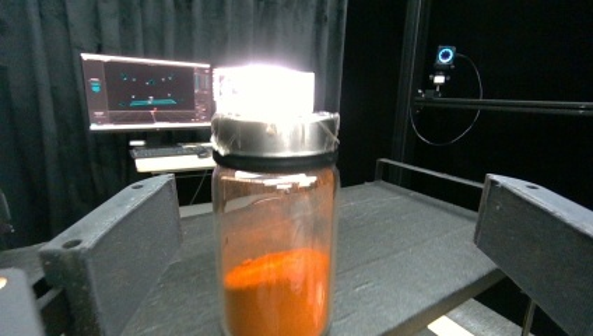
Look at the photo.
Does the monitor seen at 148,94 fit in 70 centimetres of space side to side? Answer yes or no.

yes

